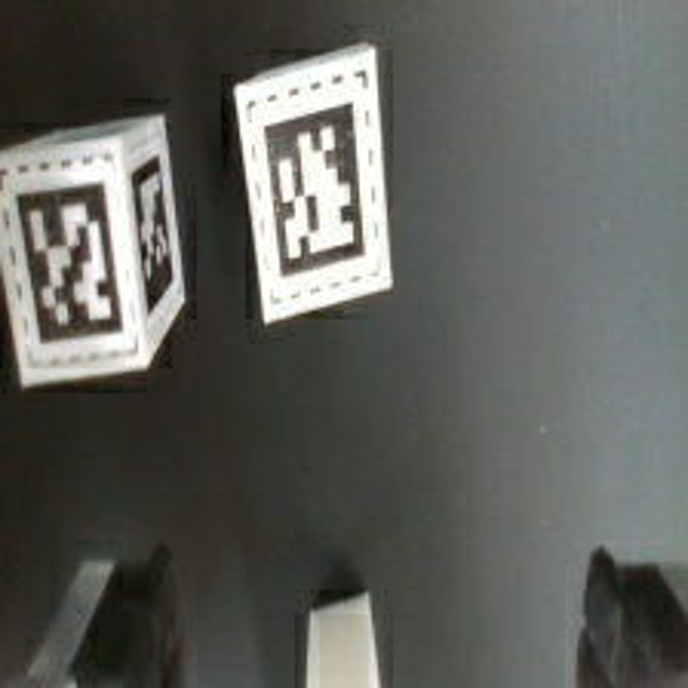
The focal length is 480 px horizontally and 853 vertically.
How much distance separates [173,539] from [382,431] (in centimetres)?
7.2

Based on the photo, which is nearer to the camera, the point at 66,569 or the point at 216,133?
the point at 216,133

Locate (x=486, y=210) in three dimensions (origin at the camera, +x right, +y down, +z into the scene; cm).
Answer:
(4.1, -2.2, 14.5)

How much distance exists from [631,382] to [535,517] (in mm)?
39

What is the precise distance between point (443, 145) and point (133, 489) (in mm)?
114

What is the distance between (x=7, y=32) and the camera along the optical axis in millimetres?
131

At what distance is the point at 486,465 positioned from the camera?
161mm

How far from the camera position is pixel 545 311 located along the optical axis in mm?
152

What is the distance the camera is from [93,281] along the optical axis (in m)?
0.114

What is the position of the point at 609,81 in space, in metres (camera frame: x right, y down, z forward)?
(0.075, -0.042, 0.140)

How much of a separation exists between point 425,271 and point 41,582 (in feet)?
0.454

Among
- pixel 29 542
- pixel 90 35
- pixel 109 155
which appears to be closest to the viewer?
pixel 109 155

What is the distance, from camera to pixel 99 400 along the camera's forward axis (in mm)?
151

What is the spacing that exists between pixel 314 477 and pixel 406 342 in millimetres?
39

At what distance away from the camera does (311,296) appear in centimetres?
11.5

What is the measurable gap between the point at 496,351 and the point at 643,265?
47mm

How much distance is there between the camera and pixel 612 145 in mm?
143

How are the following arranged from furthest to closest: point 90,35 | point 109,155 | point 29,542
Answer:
1. point 29,542
2. point 90,35
3. point 109,155

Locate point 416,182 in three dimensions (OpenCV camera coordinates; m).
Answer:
(0.020, -0.026, 0.143)

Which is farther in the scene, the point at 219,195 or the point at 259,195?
the point at 219,195

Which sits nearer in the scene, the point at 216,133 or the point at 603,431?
the point at 216,133

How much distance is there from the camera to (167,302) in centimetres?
13.3

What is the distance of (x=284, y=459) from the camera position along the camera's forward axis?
0.515ft
